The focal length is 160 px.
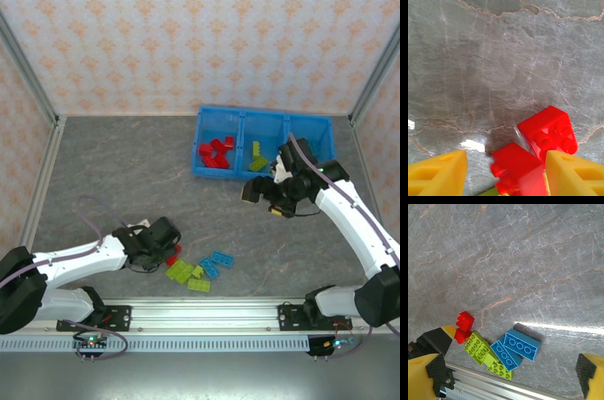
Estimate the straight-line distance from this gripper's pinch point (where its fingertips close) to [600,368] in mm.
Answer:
46

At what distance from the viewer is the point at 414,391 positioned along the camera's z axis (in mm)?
67

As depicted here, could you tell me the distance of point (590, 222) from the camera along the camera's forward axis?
0.666 feet

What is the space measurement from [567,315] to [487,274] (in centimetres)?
16.6

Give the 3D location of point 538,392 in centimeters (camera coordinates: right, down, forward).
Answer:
(6.6, 18.7, 32.7)

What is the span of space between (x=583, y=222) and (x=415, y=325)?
0.533 m

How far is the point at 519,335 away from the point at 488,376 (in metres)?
0.174

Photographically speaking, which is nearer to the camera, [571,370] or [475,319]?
[571,370]

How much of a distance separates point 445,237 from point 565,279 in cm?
26.7

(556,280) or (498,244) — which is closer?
(556,280)

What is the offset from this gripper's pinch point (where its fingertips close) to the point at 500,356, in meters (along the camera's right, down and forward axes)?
(-0.013, 0.076, 0.233)

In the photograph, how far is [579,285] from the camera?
9.08 inches

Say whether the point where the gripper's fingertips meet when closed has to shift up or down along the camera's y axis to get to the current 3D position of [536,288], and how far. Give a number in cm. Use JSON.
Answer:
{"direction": "up", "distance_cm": 5.8}

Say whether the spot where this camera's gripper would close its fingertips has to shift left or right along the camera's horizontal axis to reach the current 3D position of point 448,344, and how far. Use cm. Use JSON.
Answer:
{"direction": "left", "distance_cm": 11.4}

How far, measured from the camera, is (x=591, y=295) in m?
0.226

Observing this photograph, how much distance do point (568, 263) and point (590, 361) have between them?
0.182 m

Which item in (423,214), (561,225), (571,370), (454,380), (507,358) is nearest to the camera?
(561,225)

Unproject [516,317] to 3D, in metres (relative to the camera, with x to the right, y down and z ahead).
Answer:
(0.019, 0.030, 0.305)

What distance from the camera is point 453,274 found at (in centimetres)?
36.2

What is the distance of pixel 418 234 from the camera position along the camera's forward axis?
1.276 ft

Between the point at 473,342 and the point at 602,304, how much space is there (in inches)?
10.96

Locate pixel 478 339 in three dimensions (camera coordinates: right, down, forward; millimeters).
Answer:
(-62, 86, 364)

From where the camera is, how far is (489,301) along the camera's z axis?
0.328 m

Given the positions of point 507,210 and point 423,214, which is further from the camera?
point 423,214

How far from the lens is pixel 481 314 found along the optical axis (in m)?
0.349

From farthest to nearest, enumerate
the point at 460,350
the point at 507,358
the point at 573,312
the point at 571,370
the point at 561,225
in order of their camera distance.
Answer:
1. the point at 460,350
2. the point at 507,358
3. the point at 571,370
4. the point at 573,312
5. the point at 561,225

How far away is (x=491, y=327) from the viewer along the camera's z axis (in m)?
0.346
